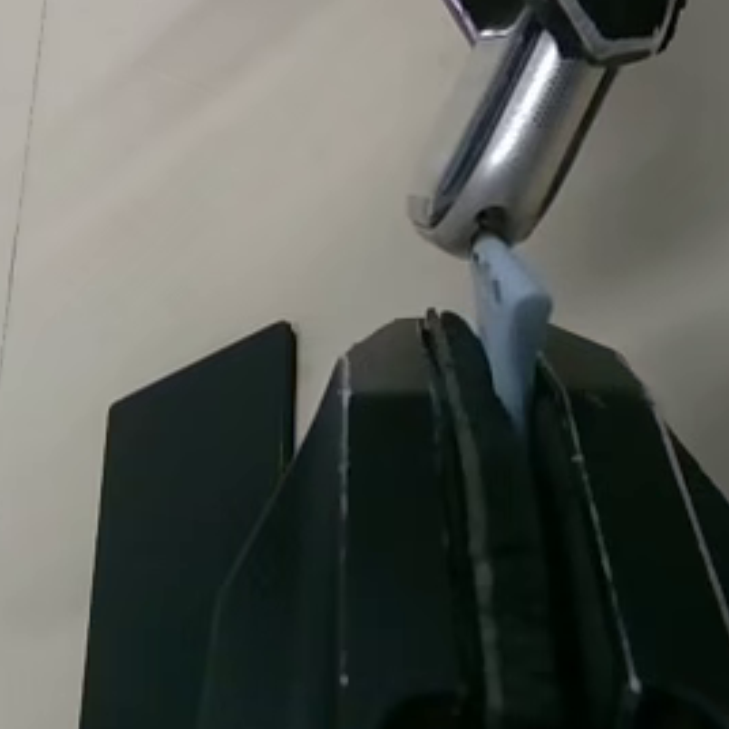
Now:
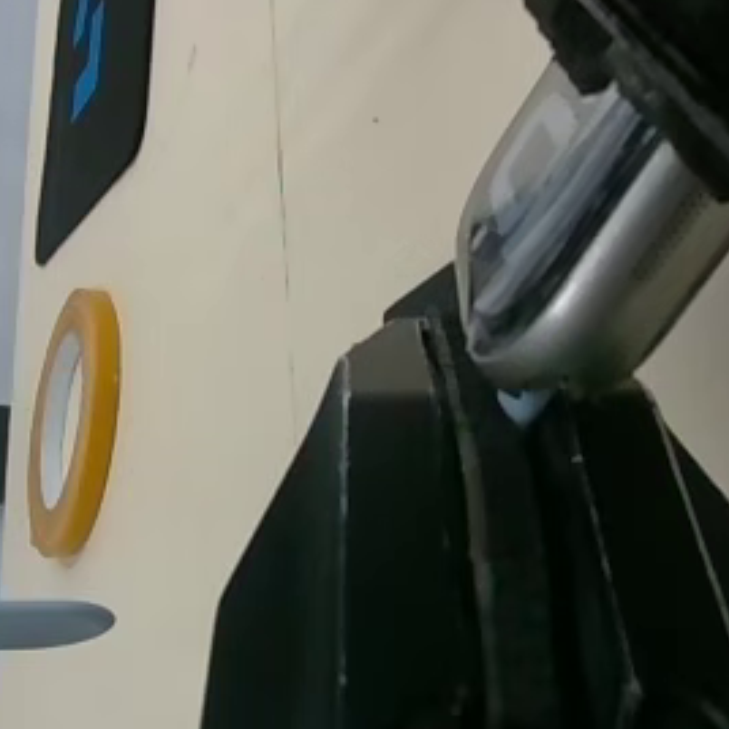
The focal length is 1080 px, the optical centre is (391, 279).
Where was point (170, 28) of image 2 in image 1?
out of view
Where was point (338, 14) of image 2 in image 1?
[105, 129]
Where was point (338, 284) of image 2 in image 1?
[60, 376]
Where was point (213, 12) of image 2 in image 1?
out of view
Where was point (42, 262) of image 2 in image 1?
out of view
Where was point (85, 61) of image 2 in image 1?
out of view
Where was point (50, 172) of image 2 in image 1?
out of view
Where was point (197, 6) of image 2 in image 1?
out of view
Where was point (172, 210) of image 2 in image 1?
out of view
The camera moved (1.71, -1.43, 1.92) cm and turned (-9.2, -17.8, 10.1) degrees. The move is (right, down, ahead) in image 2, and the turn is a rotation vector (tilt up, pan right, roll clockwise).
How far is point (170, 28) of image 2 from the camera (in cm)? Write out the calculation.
In image 1: out of view, so can't triangulate
Depth ≈ 43.6 cm
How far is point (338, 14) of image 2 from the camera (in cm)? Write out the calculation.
In image 1: (105, 129)
Lens distortion: small
With the camera's turn undone = (105, 129) rotated by (9.2, 17.8, -10.1) degrees = (405, -21)
Shift in x = 405 - 338 = 67 px
Pixels from centre = 405 - 391 = 14 px
Depth = (focal length × move right - pixels from centre × move ahead) / shift = (1080 × 1.71 - 14 × 1.92) / 67 = (1846.8 - 26.88) / 67 = 1819.92 / 67 = 27.2 cm
